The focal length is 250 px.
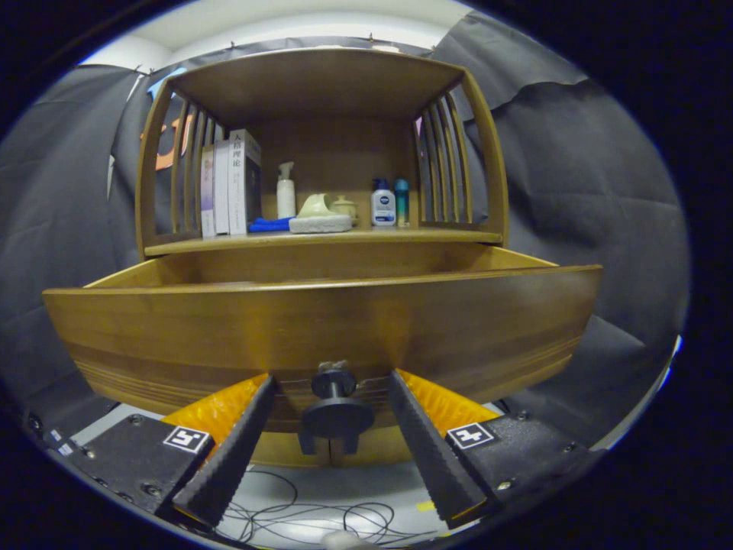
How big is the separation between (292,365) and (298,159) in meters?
0.61

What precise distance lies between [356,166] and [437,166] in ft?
0.69

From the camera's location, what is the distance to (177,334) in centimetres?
11.6

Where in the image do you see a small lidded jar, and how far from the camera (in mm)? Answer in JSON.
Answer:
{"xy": [343, 206], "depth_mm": 538}

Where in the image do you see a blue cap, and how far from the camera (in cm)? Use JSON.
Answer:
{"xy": [381, 186], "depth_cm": 59.2}

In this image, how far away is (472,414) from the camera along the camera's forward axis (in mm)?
88

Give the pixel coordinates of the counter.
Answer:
(323,241)

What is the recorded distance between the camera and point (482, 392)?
184 mm

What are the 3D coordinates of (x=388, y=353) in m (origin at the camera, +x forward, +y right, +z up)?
(0.146, 0.015, -0.056)

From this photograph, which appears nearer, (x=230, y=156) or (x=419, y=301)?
(x=419, y=301)

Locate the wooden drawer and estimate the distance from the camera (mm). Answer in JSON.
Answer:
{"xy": [323, 328], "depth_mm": 132}

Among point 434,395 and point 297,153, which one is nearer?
point 434,395

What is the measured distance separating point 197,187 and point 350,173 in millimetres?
384

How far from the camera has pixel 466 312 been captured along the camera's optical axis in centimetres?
14.9

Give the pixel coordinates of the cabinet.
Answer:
(323, 84)

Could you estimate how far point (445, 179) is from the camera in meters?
0.53

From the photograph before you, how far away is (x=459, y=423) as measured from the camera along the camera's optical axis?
0.274 ft

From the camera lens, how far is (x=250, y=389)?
113 millimetres

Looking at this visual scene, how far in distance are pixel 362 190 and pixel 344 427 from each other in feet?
2.01

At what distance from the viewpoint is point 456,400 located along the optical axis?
103 millimetres

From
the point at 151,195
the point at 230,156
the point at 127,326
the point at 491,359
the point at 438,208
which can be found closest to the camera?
the point at 127,326

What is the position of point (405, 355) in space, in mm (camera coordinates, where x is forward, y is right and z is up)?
(150, 26, -59)
